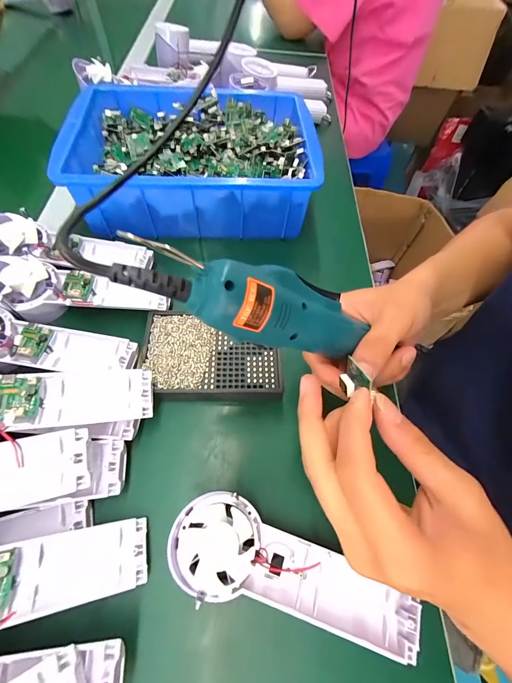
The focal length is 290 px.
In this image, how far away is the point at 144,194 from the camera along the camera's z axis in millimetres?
321

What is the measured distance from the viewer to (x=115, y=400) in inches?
9.55

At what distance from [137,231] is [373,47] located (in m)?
0.792

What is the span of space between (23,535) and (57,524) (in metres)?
0.022

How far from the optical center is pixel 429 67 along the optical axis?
0.995 m

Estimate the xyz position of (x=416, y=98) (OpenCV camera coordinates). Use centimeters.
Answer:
(61.9, -93.5, 112.2)

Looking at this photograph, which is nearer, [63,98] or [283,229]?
[283,229]

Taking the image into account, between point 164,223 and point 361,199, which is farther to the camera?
point 361,199

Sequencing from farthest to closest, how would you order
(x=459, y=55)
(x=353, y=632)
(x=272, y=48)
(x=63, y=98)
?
(x=459, y=55), (x=63, y=98), (x=272, y=48), (x=353, y=632)

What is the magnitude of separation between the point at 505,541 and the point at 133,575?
23.3cm

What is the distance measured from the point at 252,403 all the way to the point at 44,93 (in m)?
1.111

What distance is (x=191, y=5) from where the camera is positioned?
3.269 feet

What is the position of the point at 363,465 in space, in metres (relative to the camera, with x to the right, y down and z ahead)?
(0.050, 0.058, 0.137)

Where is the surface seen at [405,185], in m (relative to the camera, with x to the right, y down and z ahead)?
(0.852, -0.887, 1.657)

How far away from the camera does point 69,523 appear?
22.9 cm

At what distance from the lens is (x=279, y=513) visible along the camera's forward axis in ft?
0.801

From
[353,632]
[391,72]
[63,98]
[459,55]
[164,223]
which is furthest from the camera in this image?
[459,55]

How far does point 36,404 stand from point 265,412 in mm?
190

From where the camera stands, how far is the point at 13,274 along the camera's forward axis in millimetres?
286

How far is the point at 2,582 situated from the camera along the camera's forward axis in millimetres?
182

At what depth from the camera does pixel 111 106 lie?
0.398 meters

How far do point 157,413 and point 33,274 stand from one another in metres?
0.185

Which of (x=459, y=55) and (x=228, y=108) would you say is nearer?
(x=228, y=108)
